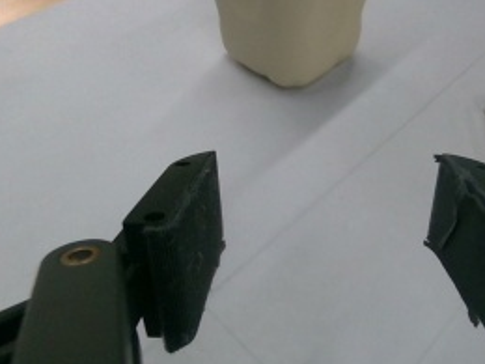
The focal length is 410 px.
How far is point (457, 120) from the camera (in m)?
0.267
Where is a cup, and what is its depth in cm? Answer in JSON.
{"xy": [293, 36], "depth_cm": 24.0}
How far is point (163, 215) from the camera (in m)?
0.081
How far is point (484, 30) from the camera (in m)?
0.325
